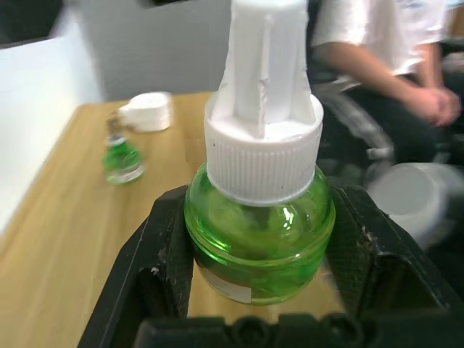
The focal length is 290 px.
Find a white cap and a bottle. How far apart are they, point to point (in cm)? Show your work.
White cap: pixel (263, 119), depth ≈ 5.9 cm
Bottle: pixel (259, 209), depth ≈ 6.7 cm
Offset across the image ≈ 2.0 cm
Depth offset = 6.7 − 5.9 = 0.8 cm
Total distance = √(offset across the image² + depth offset²) = √(2.0² + 0.8²) = 2.2 cm
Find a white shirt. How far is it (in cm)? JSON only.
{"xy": [390, 28], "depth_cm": 82.8}
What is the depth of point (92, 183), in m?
0.355
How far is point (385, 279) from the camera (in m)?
0.063
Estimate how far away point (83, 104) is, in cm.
56.6
